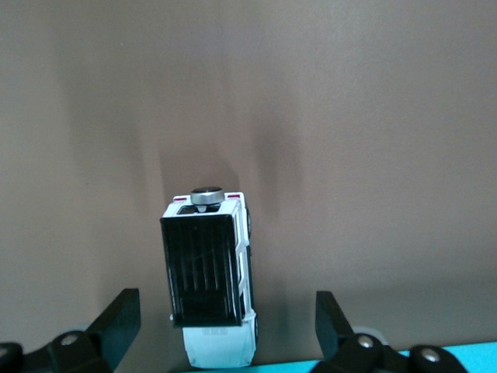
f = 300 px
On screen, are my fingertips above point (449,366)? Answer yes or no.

Yes

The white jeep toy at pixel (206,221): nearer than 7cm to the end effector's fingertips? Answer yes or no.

Yes

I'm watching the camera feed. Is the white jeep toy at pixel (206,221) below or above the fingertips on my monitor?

Above

